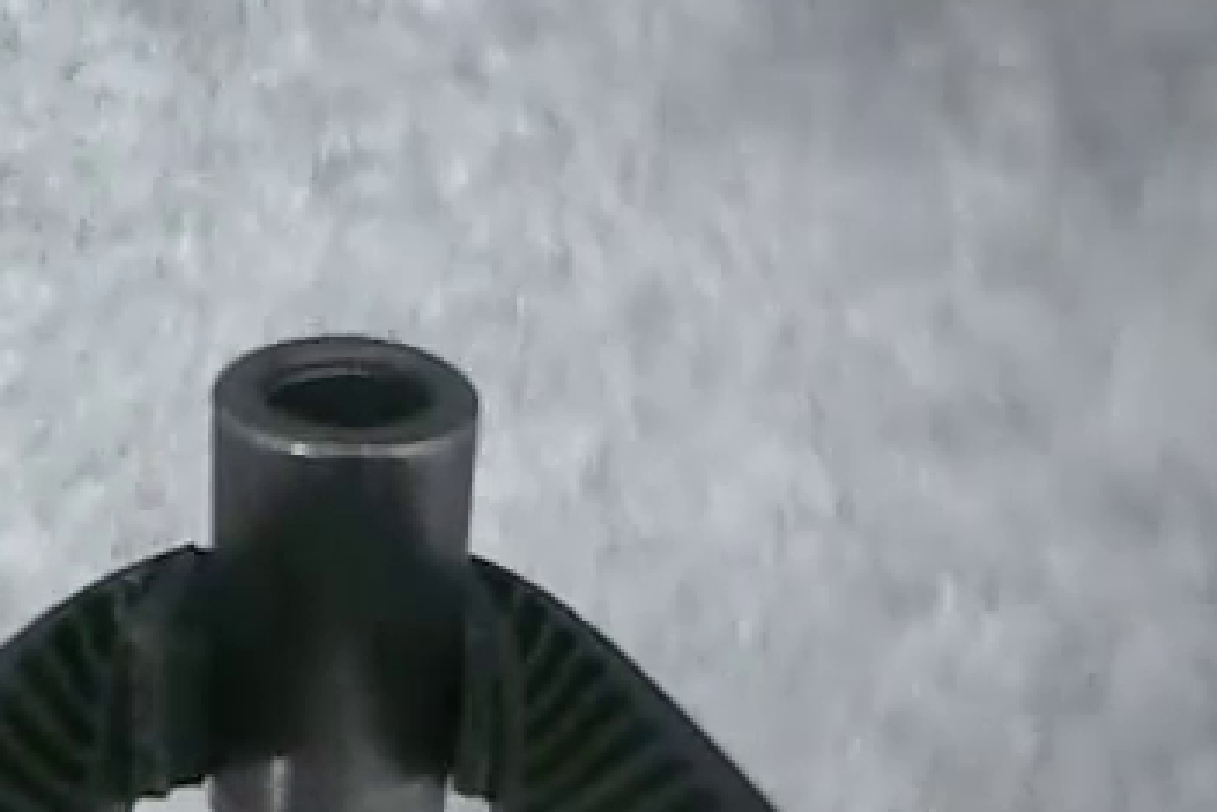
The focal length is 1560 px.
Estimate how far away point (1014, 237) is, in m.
0.216
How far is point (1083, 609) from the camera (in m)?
0.238
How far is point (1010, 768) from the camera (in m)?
0.249
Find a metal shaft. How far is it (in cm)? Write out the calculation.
Location: (344, 438)
Opposite edges: (225, 602), (461, 605)
Apparent size = √((461 − 225)² + (605 − 602)²) = 236 px
Actual size ≈ 1.8 cm
Distance = focal length × actual size ÷ apparent size = 1560 × 1.8 ÷ 236 = 11.9 cm
